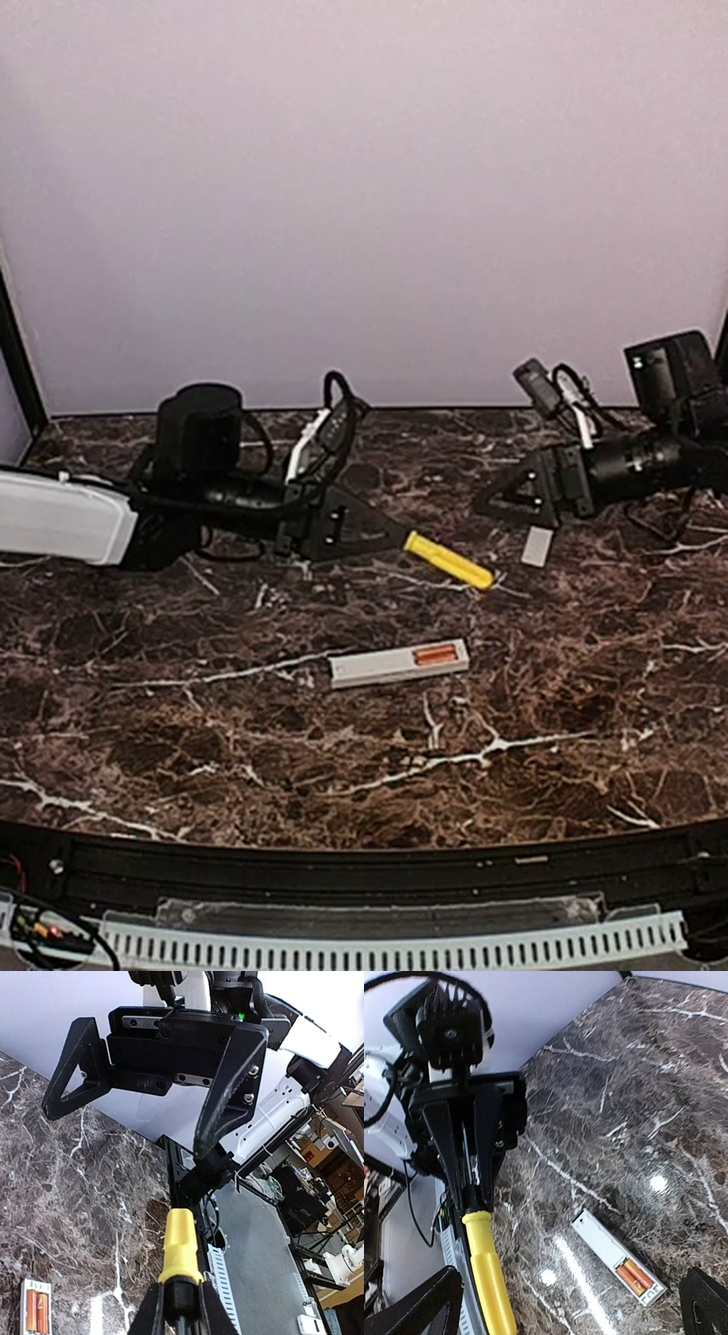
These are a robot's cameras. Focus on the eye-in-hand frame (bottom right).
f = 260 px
### Does the batteries at x=634, y=1277 lie left or right of the jaws? Use a full sentence.
In the photo, the batteries at x=634, y=1277 are found to the right of the gripper.

### is the remote control at x=609, y=1250 more right than the gripper fingers
Yes.

### Approach-axis distance from fingertips to the remote control at x=609, y=1250, please. Use a full sentence.
In the gripper's forward direction, the gap from the tips to the remote control at x=609, y=1250 measures 15.5 centimeters.

